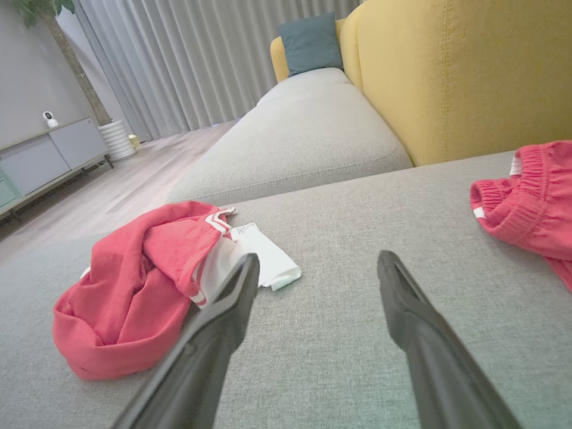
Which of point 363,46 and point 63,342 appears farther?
point 363,46

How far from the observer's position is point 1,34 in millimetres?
2568

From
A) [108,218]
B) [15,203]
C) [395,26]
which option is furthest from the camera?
[15,203]

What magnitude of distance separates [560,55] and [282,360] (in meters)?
0.550

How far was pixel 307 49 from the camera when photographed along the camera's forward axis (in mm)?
2440

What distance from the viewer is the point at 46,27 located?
9.854 feet

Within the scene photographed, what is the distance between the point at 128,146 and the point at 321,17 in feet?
7.625

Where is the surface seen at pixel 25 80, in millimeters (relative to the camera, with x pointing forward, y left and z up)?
(2712, 2214, 1139)

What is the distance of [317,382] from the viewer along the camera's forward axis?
6.33 inches

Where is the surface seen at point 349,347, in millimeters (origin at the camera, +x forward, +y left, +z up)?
(173, -39, -82)

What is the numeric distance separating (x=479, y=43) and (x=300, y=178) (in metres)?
0.354

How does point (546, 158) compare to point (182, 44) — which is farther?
point (182, 44)

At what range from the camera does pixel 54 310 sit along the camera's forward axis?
0.224 m

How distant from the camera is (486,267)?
19.3 centimetres

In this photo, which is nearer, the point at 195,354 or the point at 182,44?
the point at 195,354

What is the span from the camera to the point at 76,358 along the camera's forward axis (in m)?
0.198

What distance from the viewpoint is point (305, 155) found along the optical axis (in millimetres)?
625

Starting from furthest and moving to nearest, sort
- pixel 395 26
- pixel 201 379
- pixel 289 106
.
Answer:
pixel 289 106 → pixel 395 26 → pixel 201 379

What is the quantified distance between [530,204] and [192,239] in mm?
247

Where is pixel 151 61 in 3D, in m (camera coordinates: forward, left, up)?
(3.560, 1.505, 1.710)

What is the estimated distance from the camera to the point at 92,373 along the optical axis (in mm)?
201

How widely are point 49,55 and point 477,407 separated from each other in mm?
4023

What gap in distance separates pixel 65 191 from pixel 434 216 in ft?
10.519
